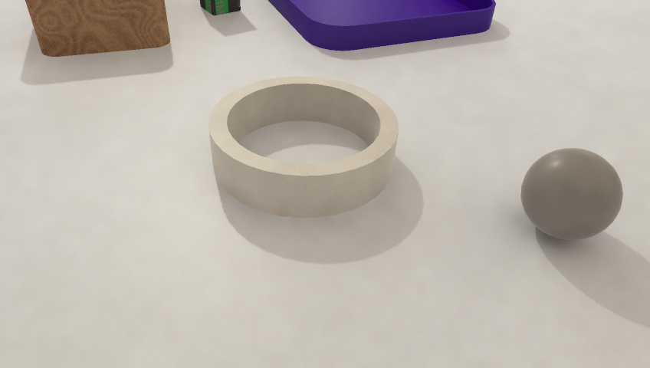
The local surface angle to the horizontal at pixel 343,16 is 0 degrees.
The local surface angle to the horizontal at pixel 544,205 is 83 degrees.
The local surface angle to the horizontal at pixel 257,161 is 0 degrees.
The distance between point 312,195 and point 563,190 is 10.3 centimetres.
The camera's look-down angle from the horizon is 38 degrees.
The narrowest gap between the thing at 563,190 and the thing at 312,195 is 6.0 centimetres.
